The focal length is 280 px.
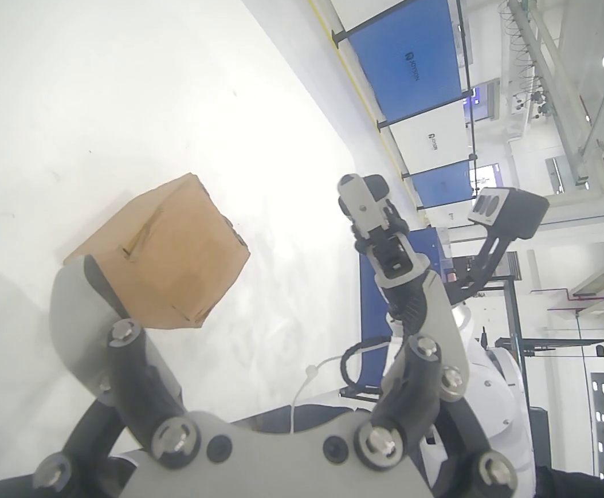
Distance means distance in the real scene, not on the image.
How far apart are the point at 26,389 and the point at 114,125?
0.701 feet

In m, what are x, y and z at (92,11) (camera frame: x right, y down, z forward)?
(-0.186, -0.213, 0.220)

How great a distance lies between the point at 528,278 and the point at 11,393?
23.026ft

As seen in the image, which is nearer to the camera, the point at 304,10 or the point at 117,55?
the point at 117,55

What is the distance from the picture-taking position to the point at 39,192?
0.17m

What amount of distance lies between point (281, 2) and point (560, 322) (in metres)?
6.72

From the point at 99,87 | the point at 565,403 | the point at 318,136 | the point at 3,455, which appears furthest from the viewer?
the point at 565,403

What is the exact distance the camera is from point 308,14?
2.50 meters

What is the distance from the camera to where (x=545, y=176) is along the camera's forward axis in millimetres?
5185

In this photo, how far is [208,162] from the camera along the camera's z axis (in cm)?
31.9

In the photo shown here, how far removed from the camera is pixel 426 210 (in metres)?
5.63

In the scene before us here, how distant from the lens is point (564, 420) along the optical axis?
3755 millimetres

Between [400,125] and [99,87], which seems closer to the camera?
[99,87]

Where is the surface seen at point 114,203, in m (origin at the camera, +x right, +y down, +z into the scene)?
(-0.158, -0.039, 0.219)

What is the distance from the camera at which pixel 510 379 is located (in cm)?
26.8

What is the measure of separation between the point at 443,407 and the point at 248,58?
0.50 meters

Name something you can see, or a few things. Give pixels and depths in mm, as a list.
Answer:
- white worktop (67, 71): 198 mm

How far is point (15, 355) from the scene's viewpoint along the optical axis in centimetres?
14.8
